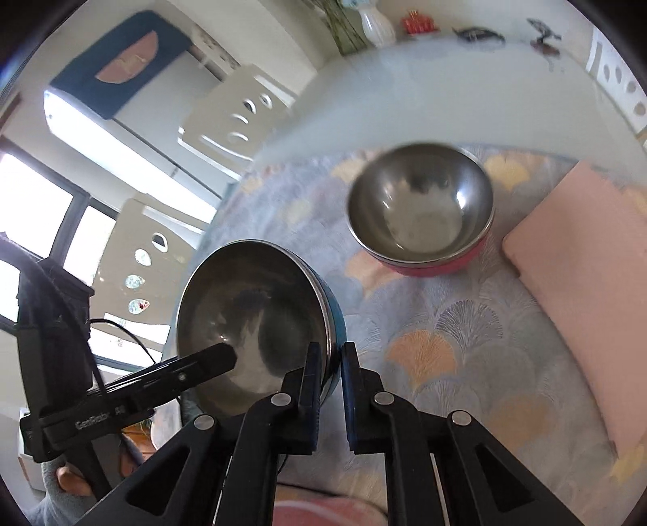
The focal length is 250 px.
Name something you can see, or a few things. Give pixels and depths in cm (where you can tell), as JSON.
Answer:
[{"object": "blue bowl", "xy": [259, 323], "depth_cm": 18.5}, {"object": "pink bowl", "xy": [420, 218], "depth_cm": 20.7}, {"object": "pink mat", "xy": [586, 275]}, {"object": "white vase", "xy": [375, 28]}]

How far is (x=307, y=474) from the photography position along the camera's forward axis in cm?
18.9

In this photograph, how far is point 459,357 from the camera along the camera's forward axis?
6.68 inches

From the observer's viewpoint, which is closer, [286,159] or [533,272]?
[533,272]

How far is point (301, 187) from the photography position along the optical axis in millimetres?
332

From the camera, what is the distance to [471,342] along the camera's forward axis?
169mm

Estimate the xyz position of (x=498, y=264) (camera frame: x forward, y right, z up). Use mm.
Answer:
(175, 147, 18)

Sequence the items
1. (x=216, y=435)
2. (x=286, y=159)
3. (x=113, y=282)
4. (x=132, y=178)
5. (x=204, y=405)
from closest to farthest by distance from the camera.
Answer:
(x=216, y=435), (x=204, y=405), (x=286, y=159), (x=113, y=282), (x=132, y=178)

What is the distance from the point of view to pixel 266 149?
1.500 ft

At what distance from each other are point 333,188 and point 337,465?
308 millimetres

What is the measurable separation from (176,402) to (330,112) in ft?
1.92

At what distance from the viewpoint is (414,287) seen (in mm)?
208

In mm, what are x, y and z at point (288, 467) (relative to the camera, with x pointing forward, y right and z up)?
(201, -38, -183)

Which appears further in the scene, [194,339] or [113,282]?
[113,282]

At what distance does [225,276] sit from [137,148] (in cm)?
94.1

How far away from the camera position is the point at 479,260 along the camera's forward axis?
0.18m

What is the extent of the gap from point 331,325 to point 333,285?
5.02 inches

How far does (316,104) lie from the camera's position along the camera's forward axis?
0.45 metres
